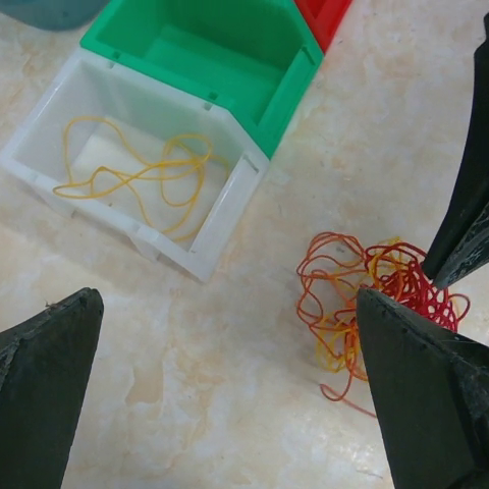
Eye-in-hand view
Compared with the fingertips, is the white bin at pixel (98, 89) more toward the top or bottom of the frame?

Top

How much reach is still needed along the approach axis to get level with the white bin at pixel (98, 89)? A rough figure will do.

27 cm

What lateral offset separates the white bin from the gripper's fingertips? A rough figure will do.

Left 11 cm

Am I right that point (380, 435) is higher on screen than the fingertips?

No

